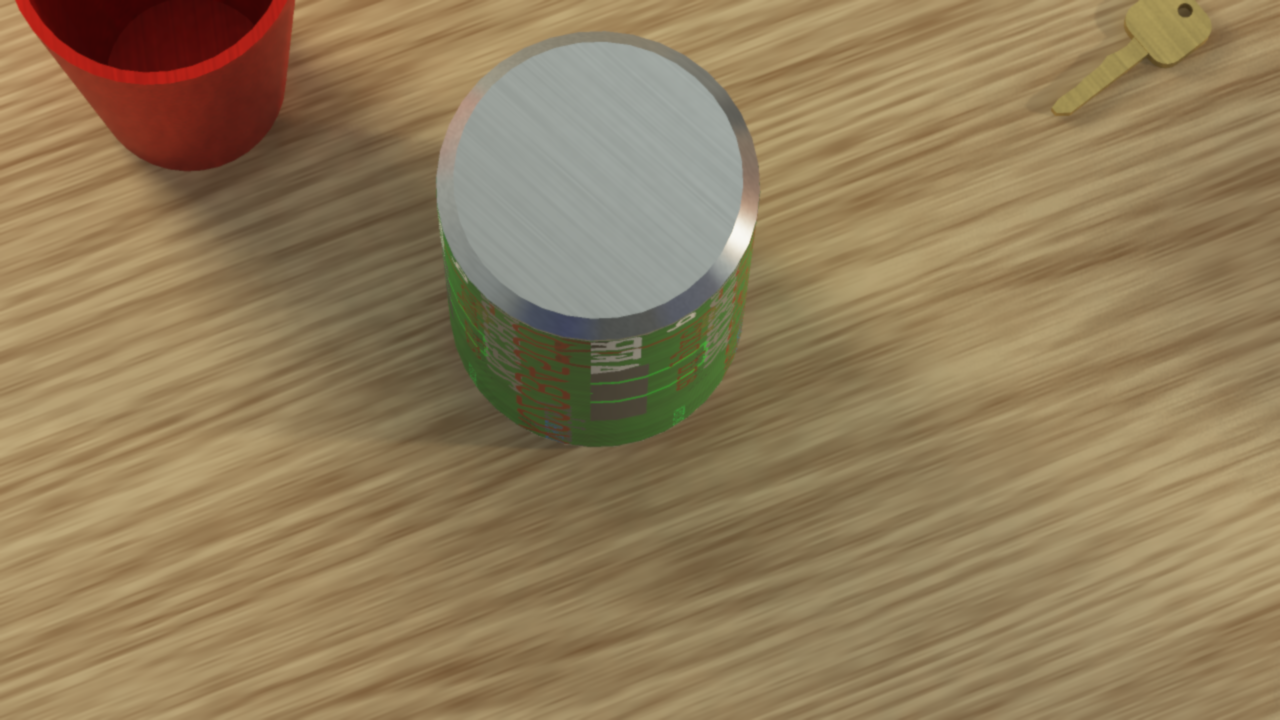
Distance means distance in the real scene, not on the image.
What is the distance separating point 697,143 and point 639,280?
0.115 feet

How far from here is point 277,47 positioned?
100.1cm

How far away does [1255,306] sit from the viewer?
1.062m

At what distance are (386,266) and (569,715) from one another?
0.407 ft

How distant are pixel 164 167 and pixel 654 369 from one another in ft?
0.521

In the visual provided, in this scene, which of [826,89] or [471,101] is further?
[826,89]

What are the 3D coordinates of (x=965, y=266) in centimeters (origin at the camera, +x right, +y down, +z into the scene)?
(8.3, -2.4, 106.4)

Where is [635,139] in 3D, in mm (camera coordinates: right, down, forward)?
(-1, -50, 956)

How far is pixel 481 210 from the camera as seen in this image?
0.951 metres

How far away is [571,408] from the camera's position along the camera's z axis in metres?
1.010

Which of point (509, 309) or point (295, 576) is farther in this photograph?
point (295, 576)

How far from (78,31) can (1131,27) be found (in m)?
0.268

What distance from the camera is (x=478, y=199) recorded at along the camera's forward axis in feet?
3.124

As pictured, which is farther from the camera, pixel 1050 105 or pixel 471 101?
pixel 1050 105

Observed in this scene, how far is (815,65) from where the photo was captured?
3.535ft

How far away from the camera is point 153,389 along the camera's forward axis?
1.053 metres

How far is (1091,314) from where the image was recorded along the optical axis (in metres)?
1.061
